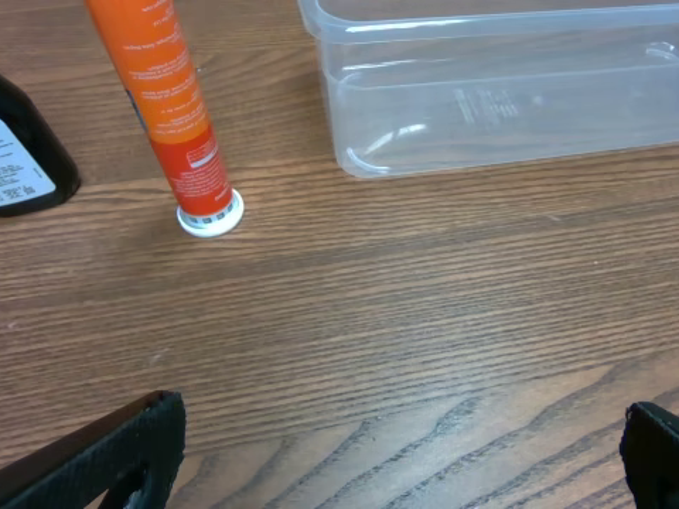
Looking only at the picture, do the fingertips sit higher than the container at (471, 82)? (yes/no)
No.
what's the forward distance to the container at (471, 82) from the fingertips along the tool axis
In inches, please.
The container at (471, 82): 6.6 in.
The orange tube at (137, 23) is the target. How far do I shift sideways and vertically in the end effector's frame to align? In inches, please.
To line the gripper up with the orange tube at (137, 23) in its own frame, it should move 3.5 in to the left and 3.0 in up.
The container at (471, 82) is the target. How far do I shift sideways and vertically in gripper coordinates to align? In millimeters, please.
The sideways and vertical offset from the gripper's axis to the container at (471, 82) is 34 mm to the right and 50 mm up.
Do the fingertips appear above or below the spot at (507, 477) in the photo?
The fingertips appear above the spot at (507, 477) in the photo.
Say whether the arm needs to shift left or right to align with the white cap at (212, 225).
Confirmed: left.
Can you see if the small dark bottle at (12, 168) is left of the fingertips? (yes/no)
Yes
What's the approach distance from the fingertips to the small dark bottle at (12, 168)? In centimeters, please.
The small dark bottle at (12, 168) is 14.8 cm ahead.
